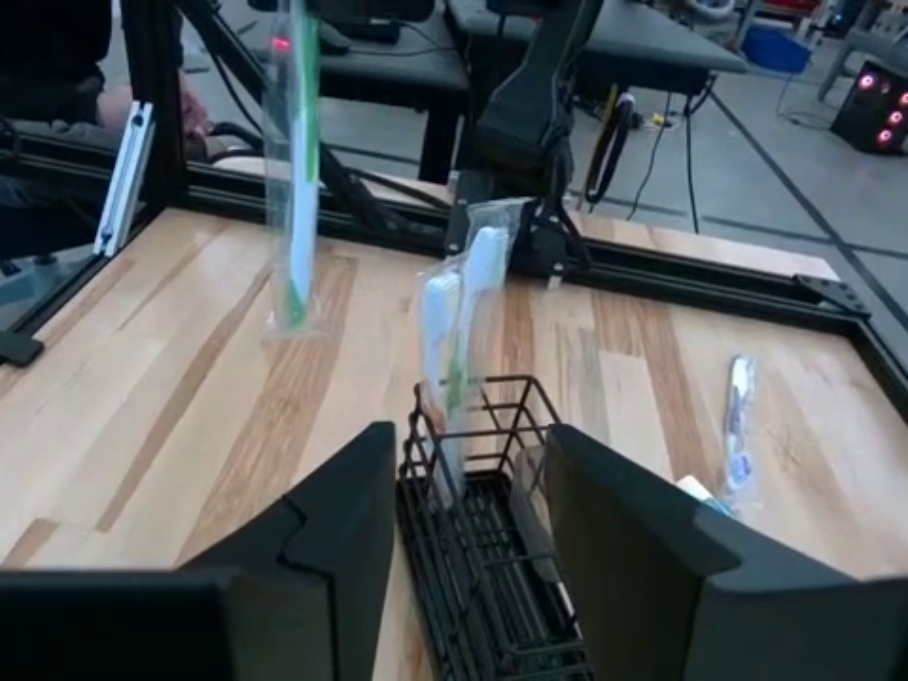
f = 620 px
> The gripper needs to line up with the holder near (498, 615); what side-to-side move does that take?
right by 3.5 centimetres
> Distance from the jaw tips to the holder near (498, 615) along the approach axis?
approximately 16.1 centimetres
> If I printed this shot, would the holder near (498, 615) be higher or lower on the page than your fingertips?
lower
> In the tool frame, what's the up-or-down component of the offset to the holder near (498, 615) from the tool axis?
down by 19.6 centimetres
